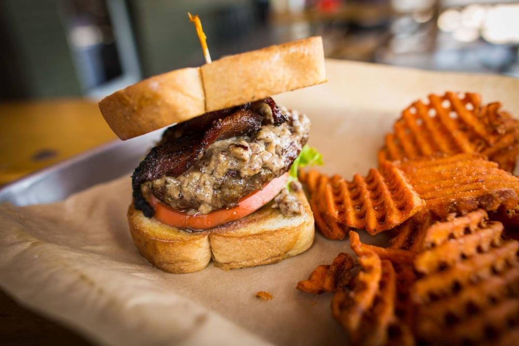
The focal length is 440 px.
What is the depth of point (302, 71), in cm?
21.4
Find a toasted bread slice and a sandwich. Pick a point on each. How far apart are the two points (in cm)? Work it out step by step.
Toasted bread slice: at (214, 86), depth ≈ 20.6 cm
Sandwich: at (221, 159), depth ≈ 22.0 cm
Offset across the image ≈ 3.4 cm
Depth offset = 22.0 − 20.6 = 1.4 cm
Total distance = √(offset across the image² + depth offset²) = √(3.4² + 1.4²) = 3.7 cm
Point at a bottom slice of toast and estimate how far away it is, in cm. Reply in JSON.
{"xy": [224, 240], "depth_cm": 22.7}
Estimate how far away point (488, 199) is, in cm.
20.1
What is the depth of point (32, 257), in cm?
19.7
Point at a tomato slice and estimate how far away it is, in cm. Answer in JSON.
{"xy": [220, 213], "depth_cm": 23.0}
